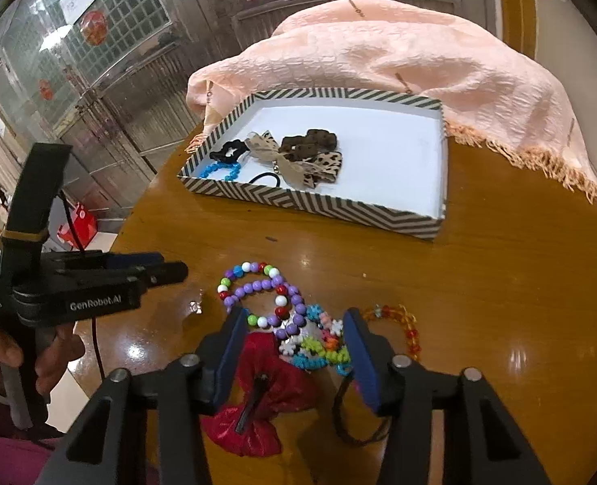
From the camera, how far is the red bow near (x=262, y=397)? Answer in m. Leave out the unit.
0.158

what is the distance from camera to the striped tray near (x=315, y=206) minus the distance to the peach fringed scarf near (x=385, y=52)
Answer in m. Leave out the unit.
-0.064

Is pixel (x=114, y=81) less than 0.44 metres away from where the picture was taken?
No

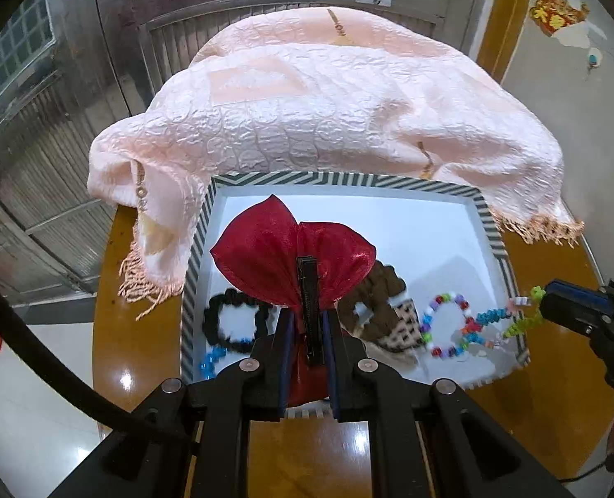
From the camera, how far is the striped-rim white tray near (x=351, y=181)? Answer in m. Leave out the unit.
0.269

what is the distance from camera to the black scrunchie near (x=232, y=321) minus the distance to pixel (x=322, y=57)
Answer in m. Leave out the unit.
-0.058

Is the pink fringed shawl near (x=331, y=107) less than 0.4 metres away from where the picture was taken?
Yes

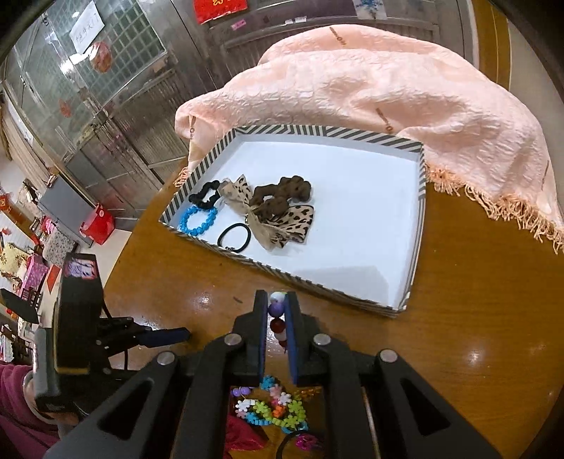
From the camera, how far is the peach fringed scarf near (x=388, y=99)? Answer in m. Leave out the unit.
0.230

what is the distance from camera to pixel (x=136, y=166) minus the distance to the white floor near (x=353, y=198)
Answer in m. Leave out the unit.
0.901

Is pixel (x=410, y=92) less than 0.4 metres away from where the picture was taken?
Yes

